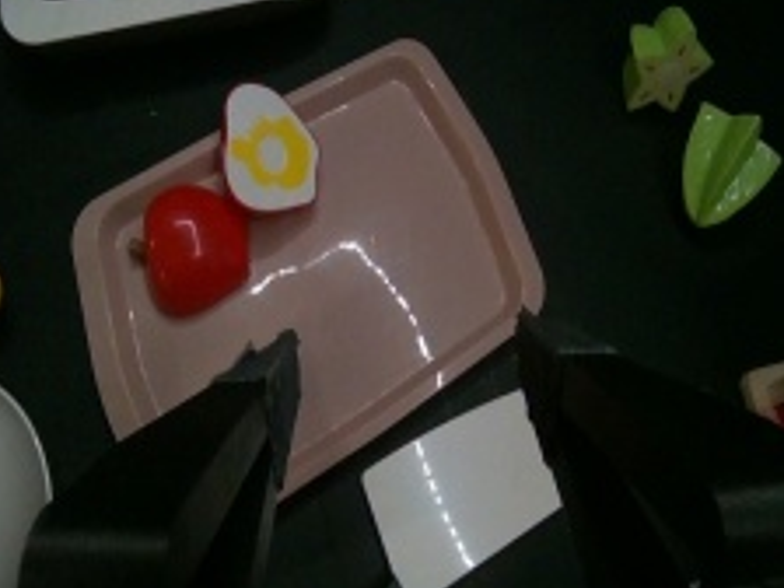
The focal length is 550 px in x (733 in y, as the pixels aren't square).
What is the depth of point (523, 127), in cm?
35.1
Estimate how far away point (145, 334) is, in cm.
29.0
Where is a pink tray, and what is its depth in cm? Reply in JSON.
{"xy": [414, 260], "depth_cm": 31.6}
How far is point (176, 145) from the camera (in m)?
0.324
